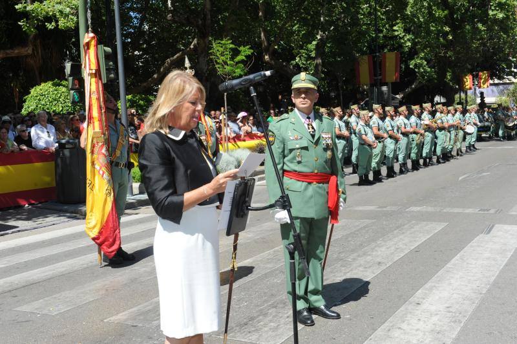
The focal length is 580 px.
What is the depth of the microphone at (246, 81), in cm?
329.7
